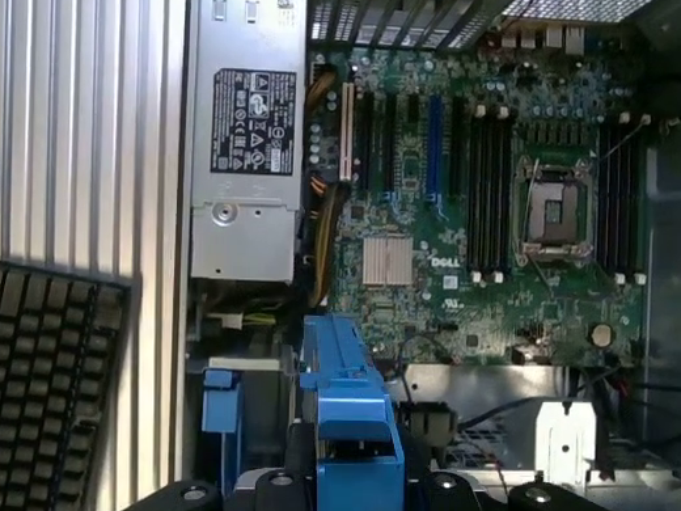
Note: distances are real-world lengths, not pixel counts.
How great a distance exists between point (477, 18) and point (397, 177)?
0.477 ft

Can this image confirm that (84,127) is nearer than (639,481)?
No

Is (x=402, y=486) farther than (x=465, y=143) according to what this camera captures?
No

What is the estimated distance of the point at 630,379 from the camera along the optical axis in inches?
19.91

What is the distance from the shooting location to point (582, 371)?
507mm

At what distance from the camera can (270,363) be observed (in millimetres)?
331

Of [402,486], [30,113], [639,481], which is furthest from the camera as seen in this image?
[30,113]

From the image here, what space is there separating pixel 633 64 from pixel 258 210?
1.329 feet

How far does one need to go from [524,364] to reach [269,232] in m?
0.302

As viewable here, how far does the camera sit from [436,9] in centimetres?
39.7

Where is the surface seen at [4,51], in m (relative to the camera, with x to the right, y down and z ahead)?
(-0.313, -0.190, 0.453)

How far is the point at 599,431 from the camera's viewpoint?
16.85 inches

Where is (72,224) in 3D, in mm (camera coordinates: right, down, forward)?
(-250, -29, 466)

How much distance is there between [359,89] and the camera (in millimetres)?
461

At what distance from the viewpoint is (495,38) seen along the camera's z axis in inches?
18.45

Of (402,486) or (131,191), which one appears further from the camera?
(131,191)

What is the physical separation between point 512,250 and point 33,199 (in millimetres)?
448

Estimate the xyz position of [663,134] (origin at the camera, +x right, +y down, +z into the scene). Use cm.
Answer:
(29.7, -11.2, 48.5)

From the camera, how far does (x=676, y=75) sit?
466 mm

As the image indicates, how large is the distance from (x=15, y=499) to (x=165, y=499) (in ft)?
1.496

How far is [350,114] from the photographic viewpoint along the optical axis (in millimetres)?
456

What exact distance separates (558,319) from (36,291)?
47.3 cm

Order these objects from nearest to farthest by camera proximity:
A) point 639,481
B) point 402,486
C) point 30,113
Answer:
point 402,486
point 639,481
point 30,113
